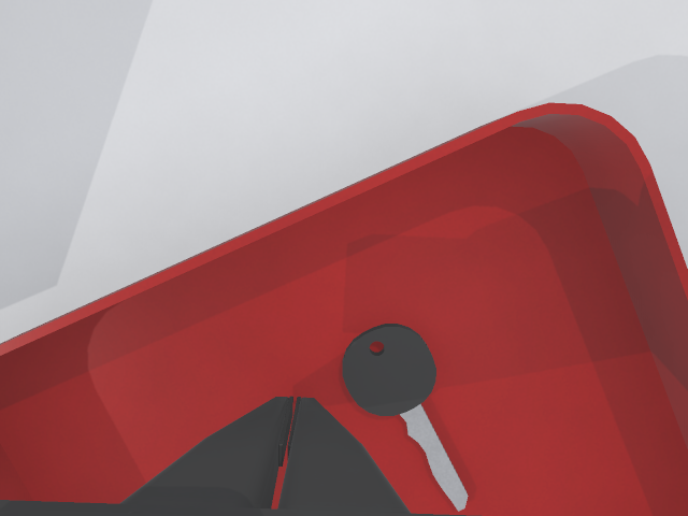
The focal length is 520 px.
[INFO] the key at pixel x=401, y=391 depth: 0.138m
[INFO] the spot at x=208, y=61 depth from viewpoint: 0.132m
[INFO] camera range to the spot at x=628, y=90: 0.131m
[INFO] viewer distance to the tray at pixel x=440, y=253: 0.135m
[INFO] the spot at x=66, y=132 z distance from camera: 0.135m
